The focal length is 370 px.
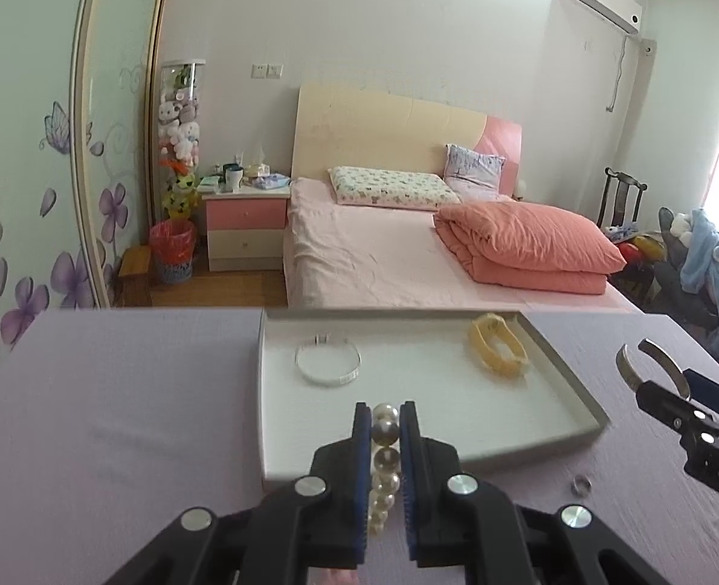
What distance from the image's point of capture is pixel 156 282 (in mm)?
1804

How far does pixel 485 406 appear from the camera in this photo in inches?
13.61

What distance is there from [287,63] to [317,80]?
204 mm

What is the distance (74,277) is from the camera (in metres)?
1.145

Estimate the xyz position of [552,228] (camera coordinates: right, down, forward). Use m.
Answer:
(0.729, -0.258, 1.268)

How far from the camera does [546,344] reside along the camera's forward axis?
0.403 meters

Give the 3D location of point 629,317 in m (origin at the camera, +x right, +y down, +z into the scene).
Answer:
(0.516, 0.037, 0.576)

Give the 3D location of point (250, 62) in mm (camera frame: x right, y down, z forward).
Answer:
(-637, -1316, 1761)

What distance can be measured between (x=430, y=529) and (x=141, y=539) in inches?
9.68

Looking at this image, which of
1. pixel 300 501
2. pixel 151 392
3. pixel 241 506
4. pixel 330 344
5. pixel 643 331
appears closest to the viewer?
pixel 300 501

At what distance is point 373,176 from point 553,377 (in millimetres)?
1744

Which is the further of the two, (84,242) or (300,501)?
(84,242)

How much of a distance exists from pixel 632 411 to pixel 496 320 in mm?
217

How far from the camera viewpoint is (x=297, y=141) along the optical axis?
1995mm

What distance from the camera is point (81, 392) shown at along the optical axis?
0.937 ft

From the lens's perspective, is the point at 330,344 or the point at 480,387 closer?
the point at 480,387

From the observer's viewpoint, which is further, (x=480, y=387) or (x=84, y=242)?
(x=84, y=242)

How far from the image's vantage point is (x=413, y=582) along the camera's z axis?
0.189 metres

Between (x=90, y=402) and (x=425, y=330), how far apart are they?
1.251ft

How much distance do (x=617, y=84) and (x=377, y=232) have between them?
259.9 cm

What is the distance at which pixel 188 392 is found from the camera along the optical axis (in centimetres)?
31.7

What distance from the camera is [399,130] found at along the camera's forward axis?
2.083 metres

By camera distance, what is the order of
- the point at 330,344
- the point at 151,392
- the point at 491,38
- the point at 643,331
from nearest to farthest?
the point at 151,392 → the point at 330,344 → the point at 643,331 → the point at 491,38
